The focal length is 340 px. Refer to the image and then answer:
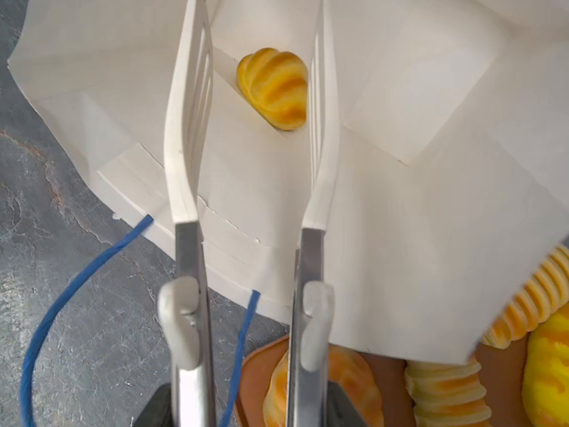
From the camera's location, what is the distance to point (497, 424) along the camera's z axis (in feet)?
1.167

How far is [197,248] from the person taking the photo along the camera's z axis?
0.082 m

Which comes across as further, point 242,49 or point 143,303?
point 242,49

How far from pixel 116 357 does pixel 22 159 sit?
195mm

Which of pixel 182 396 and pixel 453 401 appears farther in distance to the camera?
pixel 453 401

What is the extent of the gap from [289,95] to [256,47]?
6.0 cm

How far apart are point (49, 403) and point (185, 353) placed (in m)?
0.270

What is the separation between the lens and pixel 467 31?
0.993 ft

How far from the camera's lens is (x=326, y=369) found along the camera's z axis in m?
0.079

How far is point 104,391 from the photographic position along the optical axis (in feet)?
0.864

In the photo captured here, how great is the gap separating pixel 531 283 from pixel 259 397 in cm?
28.8

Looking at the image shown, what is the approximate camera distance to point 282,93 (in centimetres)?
32.0

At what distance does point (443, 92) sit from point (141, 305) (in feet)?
1.085

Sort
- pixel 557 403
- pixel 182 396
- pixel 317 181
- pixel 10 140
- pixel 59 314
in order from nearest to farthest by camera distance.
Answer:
1. pixel 182 396
2. pixel 317 181
3. pixel 59 314
4. pixel 10 140
5. pixel 557 403

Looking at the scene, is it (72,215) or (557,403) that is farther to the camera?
(557,403)

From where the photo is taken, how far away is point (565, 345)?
14.40 inches

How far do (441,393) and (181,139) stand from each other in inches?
12.47

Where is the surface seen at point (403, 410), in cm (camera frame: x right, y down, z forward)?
(11.1, 17.5, 33.2)

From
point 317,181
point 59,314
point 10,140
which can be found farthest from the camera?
point 10,140

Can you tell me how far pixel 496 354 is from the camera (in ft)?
1.237

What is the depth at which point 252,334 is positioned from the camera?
0.311 metres

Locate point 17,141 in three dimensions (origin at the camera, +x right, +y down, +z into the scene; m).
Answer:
(-0.258, -0.065, 0.298)

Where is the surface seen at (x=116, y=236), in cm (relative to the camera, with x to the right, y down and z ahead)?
(-15.9, 2.0, 30.0)
